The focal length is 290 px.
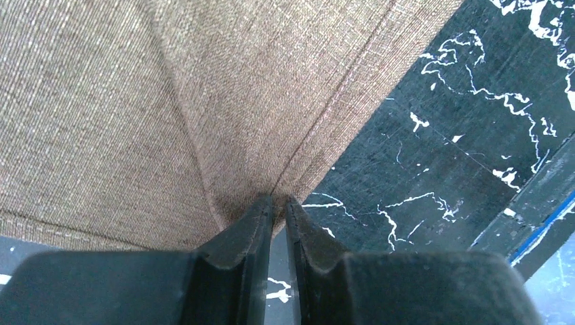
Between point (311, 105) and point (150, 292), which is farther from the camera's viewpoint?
point (311, 105)

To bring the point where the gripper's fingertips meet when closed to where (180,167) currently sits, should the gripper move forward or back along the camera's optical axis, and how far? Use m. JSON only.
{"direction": "back", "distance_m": 0.022}

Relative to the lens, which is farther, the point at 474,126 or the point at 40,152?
the point at 474,126

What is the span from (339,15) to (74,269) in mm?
119

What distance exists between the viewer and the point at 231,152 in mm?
129

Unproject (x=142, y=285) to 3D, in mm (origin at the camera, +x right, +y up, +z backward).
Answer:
(-15, -13, -31)

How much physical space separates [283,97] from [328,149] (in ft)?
0.110

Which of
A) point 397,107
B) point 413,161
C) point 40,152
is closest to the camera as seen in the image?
point 40,152

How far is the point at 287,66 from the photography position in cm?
12.0

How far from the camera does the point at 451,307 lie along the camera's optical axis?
0.098 ft

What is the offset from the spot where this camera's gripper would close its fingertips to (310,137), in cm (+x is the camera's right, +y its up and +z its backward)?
(1.5, 3.1, 1.2)

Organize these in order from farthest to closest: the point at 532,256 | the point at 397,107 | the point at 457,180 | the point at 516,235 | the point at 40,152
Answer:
the point at 532,256
the point at 516,235
the point at 457,180
the point at 397,107
the point at 40,152

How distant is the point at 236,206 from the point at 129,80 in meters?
0.072

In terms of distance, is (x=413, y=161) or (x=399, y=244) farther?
(x=399, y=244)

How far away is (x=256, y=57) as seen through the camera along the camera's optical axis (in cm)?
11.4

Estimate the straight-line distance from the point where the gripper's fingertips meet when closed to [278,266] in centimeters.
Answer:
5.5

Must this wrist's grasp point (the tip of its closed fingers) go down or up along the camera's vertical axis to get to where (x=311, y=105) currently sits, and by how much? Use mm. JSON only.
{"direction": "up", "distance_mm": 44}

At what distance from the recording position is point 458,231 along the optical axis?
0.735 feet

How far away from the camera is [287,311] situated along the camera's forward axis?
8.08 inches

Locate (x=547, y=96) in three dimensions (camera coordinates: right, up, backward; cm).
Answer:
(17.0, 4.4, -18.5)

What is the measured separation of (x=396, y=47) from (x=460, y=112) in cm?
7.2

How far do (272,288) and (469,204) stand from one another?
15.4 cm

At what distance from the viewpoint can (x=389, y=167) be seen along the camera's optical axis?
0.563 ft

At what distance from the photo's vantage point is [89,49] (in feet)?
0.323

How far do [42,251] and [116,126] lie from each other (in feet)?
0.245

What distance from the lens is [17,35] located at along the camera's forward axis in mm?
92

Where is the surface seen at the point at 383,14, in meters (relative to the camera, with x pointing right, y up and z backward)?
(0.042, 0.062, -0.120)
